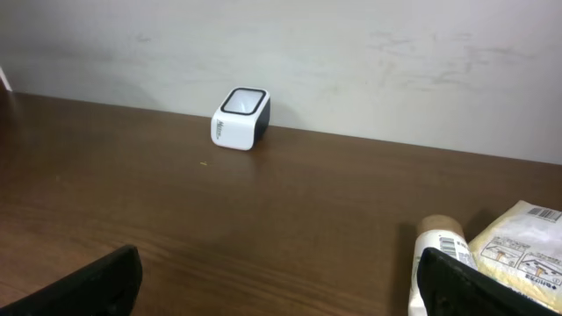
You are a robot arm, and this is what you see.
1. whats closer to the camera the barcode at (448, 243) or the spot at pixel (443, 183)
The barcode at (448, 243), it seems.
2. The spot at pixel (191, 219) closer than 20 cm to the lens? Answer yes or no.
no
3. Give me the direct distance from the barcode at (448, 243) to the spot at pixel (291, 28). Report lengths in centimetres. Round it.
I'd say 46 cm.
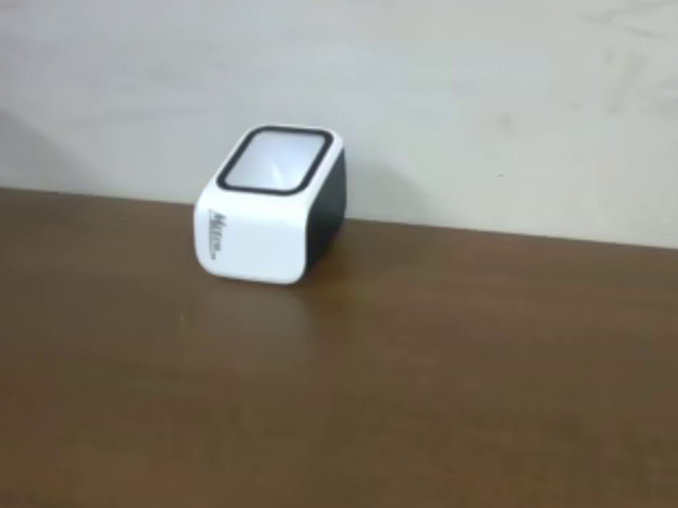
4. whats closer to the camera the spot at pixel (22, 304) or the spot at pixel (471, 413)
The spot at pixel (471, 413), it seems.
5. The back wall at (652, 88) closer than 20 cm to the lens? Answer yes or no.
no
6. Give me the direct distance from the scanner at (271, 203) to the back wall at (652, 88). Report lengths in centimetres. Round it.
I'd say 31 cm.
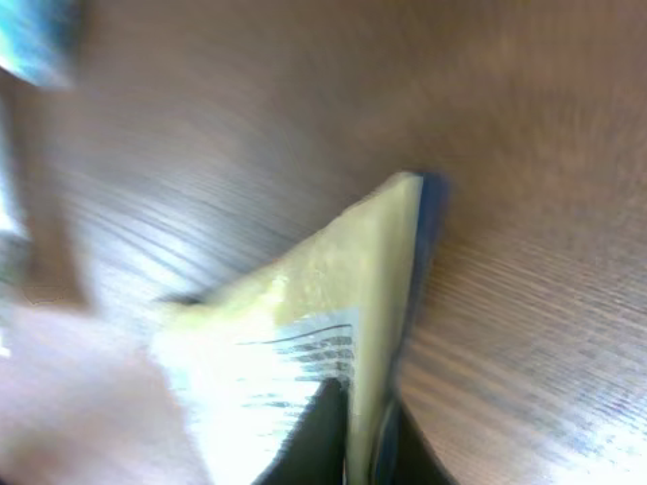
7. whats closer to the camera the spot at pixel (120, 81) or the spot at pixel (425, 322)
The spot at pixel (425, 322), it seems.
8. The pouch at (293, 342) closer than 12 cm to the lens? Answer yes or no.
no
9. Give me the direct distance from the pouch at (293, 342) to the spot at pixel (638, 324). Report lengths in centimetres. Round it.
I'd say 15 cm.
